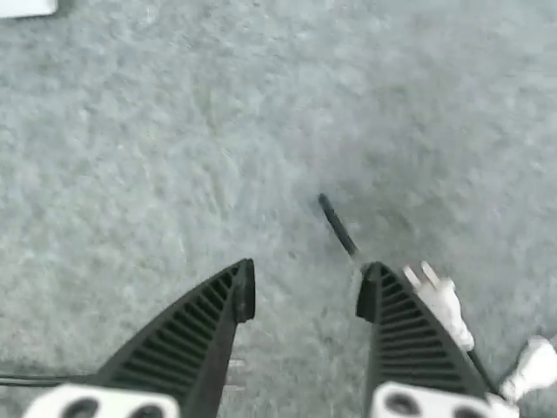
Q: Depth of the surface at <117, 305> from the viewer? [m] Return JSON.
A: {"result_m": 0.198}
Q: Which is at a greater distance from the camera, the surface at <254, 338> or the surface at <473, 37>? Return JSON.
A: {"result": "surface at <473, 37>"}
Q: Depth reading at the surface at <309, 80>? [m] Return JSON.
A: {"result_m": 0.230}
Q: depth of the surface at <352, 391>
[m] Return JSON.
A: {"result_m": 0.215}
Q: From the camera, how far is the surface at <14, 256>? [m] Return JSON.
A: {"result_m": 0.191}
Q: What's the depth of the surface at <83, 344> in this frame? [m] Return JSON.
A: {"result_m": 0.194}
